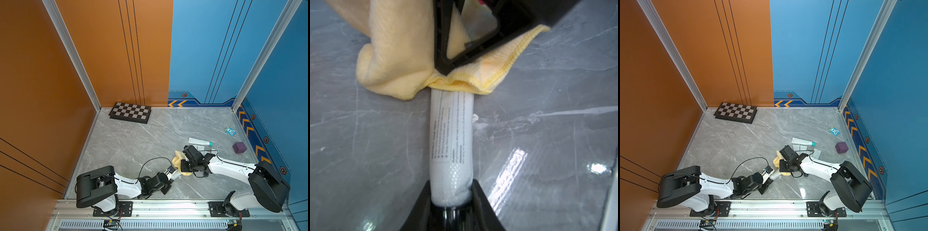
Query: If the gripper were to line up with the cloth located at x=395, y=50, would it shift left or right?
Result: left
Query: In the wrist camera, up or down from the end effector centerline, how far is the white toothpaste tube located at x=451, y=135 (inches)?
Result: up 1.3
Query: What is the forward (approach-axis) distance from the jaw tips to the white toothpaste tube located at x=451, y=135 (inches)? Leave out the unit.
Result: 0.5
